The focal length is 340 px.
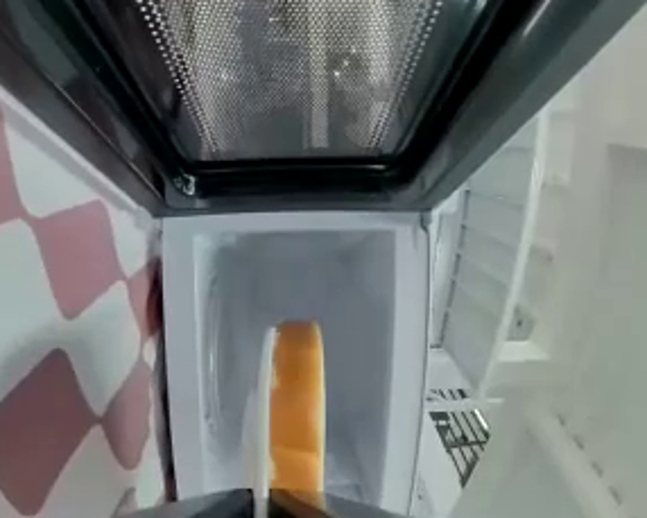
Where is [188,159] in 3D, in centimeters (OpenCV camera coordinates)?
(-8.8, -7.0, 22.0)

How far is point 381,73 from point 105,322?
22.7 cm

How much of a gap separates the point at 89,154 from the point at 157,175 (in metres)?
0.047

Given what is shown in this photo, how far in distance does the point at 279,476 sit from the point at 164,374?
0.778 ft

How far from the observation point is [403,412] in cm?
29.1

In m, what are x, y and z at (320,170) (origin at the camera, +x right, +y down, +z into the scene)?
(-0.002, -0.062, 0.241)

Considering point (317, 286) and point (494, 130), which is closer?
point (494, 130)

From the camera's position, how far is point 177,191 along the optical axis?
0.231m

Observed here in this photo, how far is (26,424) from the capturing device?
11.5 cm

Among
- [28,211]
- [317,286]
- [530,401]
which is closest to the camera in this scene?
[28,211]

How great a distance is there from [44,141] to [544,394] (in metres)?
2.903

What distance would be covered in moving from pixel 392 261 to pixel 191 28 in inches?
9.47

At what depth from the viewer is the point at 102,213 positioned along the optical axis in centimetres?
21.6

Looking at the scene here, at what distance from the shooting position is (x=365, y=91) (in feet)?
0.542

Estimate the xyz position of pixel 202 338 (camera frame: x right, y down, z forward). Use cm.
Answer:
(-11.0, 7.1, 29.2)

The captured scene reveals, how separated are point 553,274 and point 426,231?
2281mm

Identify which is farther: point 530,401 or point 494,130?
point 530,401

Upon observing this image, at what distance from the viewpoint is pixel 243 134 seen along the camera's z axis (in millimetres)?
200

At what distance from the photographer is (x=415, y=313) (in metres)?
0.300

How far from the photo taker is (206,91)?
0.158 meters

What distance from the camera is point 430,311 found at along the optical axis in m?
0.300

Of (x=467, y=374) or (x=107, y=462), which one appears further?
(x=467, y=374)

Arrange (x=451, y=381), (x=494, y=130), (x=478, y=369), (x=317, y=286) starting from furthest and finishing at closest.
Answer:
1. (x=451, y=381)
2. (x=478, y=369)
3. (x=317, y=286)
4. (x=494, y=130)
